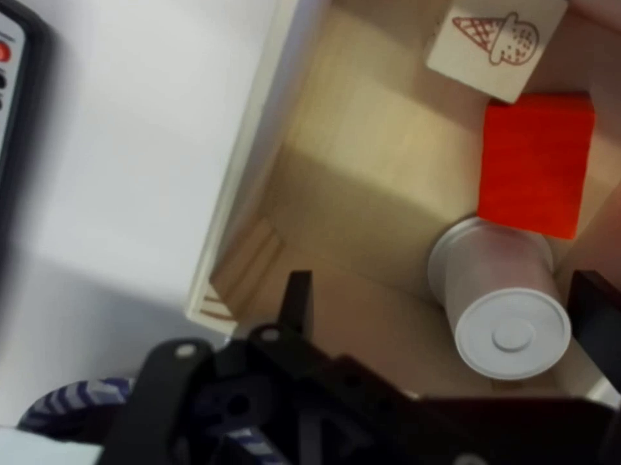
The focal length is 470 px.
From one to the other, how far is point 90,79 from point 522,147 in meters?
0.167

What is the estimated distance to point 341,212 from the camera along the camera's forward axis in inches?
7.92

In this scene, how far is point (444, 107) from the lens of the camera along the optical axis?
176 millimetres

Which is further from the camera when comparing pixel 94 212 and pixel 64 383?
pixel 64 383

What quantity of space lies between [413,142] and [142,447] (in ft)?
0.463

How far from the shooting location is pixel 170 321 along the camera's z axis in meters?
0.244

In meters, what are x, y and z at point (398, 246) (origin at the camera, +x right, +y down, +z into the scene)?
(0.038, 0.006, 0.203)

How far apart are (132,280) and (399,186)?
136 millimetres

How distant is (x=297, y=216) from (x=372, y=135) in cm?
4.8

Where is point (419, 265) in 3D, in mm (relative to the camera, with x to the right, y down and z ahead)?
(48, 14, 206)

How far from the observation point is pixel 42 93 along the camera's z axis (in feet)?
0.666

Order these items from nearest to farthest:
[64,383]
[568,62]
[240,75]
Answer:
[568,62]
[240,75]
[64,383]

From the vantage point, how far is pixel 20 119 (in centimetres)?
19.0

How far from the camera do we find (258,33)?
179mm

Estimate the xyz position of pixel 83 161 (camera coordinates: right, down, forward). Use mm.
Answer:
(-97, -31, 213)

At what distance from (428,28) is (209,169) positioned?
0.340ft

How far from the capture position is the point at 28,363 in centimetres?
27.2

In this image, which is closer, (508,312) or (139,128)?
(508,312)

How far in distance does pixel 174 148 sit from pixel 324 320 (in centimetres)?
9.6

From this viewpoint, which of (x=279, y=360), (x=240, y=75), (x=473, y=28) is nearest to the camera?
(x=279, y=360)

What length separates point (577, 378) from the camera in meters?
0.166

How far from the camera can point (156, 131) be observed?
202 millimetres

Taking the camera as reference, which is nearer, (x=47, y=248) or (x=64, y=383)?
(x=47, y=248)
